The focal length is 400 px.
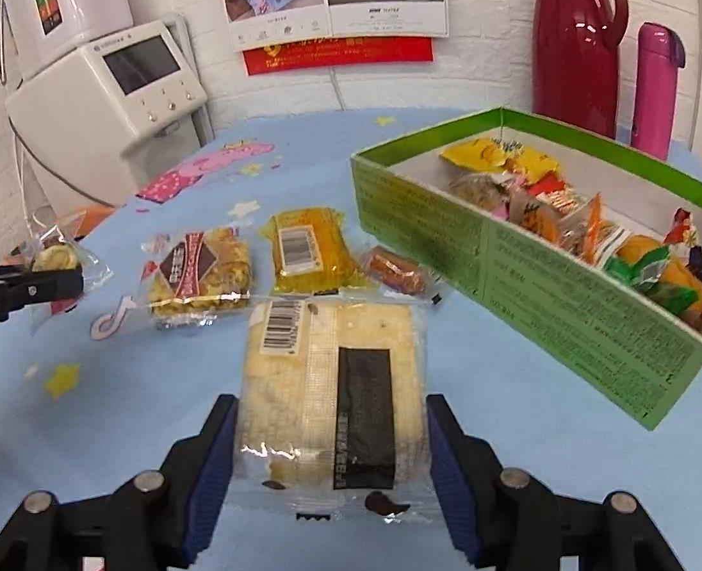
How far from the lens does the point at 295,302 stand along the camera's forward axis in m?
0.138

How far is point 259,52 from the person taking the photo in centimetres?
63.8

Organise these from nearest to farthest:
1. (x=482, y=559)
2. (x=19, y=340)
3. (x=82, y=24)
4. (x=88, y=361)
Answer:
(x=482, y=559) → (x=88, y=361) → (x=19, y=340) → (x=82, y=24)

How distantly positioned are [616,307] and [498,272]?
7.8 centimetres

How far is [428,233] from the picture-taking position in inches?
10.42

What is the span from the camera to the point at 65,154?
0.645 m

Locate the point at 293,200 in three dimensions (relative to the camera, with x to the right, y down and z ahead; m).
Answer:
(-0.061, -0.090, 0.409)

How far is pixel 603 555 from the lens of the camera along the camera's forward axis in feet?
0.166

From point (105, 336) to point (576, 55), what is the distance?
616 mm

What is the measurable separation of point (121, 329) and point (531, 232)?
0.310 metres

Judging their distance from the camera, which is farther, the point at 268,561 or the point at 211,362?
the point at 211,362

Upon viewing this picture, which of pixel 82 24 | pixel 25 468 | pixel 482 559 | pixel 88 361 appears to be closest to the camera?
pixel 482 559

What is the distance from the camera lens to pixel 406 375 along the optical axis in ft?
0.392

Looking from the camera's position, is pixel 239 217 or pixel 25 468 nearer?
pixel 25 468

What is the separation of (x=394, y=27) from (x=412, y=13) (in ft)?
0.129

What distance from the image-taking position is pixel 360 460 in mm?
99

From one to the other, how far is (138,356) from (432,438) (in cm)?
23.9

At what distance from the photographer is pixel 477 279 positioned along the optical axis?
0.798 ft

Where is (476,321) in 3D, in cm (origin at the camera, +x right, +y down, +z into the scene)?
(8.0, 2.2, 24.4)

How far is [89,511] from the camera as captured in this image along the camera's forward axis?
0.060 m

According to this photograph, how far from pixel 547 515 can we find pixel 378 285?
22.2cm

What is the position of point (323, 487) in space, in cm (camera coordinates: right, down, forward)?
(-0.7, 5.6, 9.9)
